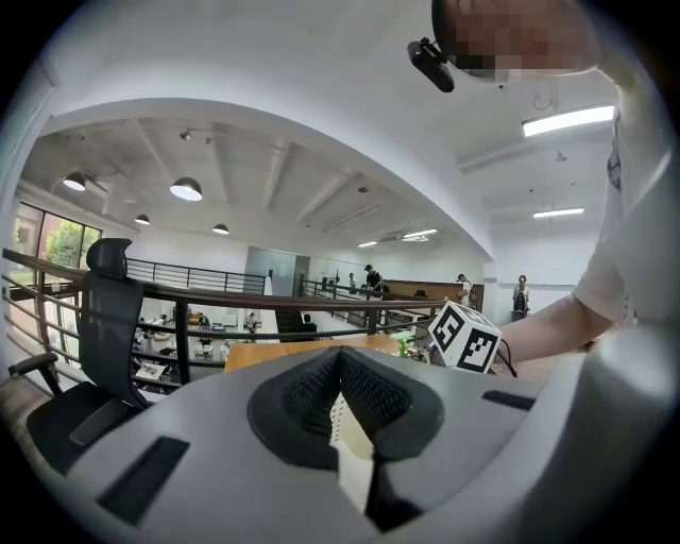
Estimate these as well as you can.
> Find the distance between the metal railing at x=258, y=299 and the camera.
about 84 cm
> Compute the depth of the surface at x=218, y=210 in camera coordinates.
about 498 cm
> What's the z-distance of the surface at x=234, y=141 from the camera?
about 250 cm
